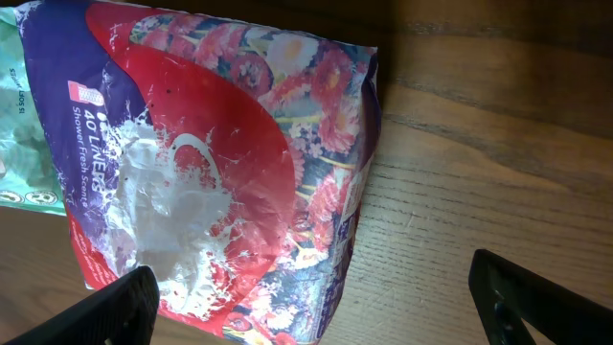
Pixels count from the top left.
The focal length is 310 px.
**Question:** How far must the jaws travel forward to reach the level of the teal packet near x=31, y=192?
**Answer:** 7.4 centimeters

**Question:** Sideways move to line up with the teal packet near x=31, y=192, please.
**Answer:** left: 14.8 centimeters

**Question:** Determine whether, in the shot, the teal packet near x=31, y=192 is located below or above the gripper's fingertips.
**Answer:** above

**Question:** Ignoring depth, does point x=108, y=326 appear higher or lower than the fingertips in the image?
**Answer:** lower

